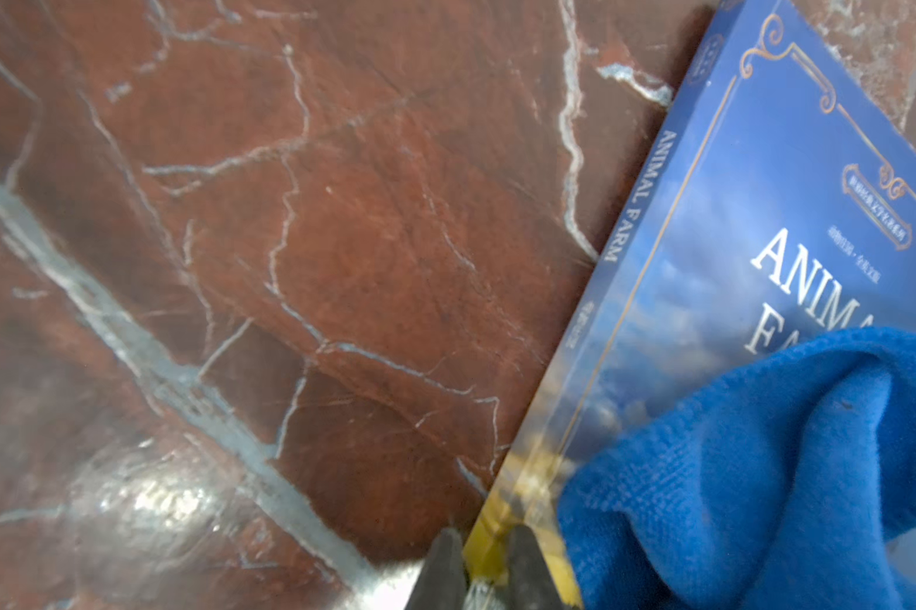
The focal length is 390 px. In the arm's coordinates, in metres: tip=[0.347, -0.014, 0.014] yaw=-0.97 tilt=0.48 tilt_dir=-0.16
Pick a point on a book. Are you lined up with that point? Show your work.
Book: at (792, 228)
Where the gripper would land: (484, 545)
Error right in the picture ≈ 0.094 m
Error up in the picture ≈ 0.073 m
Picture right, in the arm's axes = (cos(yaw), sin(yaw)) = (cos(-0.97), sin(-0.97)) = (0.565, -0.825)
Picture up, in the arm's axes = (-sin(yaw), cos(yaw)) = (0.825, 0.565)
Move = error right · picture right + error up · picture up = 0.094 · (0.565, -0.825) + 0.073 · (0.825, 0.565) = (0.113, -0.036) m
New position = tip + move = (0.347, -0.014) + (0.113, -0.036) = (0.460, -0.050) m
Distance to move = √(0.113² + (-0.036)²) = 0.119 m
Lined up (within 0.02 m)? 0.119 ≥ 0.02, so no
